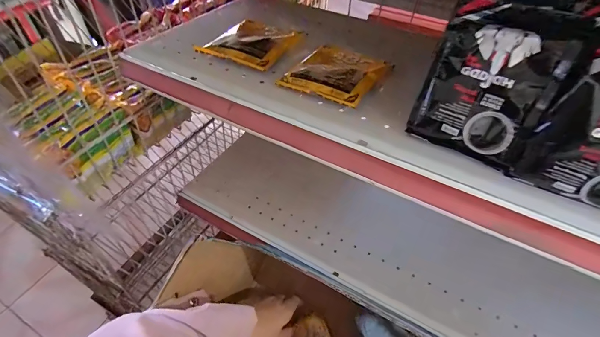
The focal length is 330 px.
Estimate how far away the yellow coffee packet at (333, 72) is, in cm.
37.5
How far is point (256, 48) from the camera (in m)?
0.41
